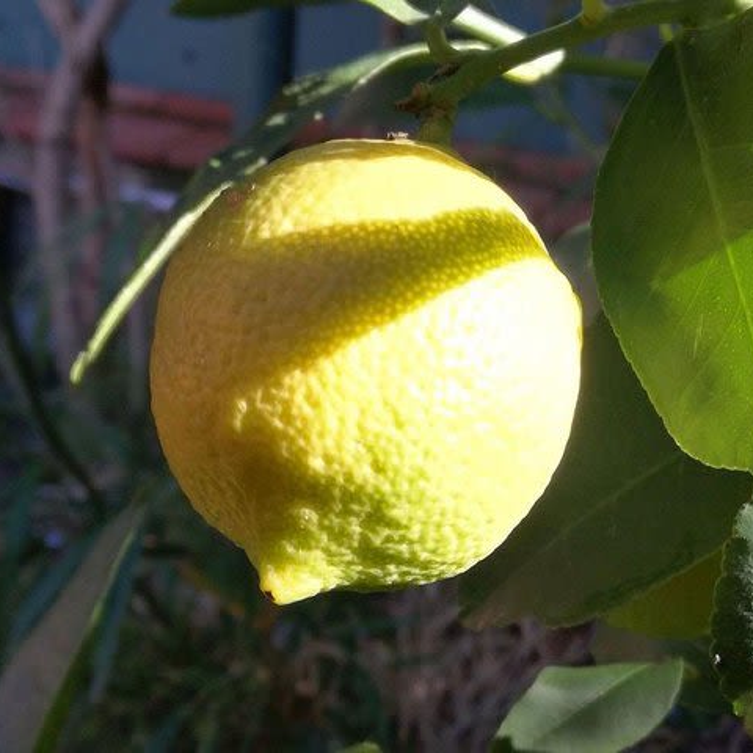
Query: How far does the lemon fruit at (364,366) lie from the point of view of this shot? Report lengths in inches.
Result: 10.1 inches
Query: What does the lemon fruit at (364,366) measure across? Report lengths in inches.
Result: 2.6 inches
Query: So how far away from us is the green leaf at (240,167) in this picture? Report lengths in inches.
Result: 12.3 inches
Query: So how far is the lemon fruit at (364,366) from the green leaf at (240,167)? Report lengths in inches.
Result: 2.7 inches
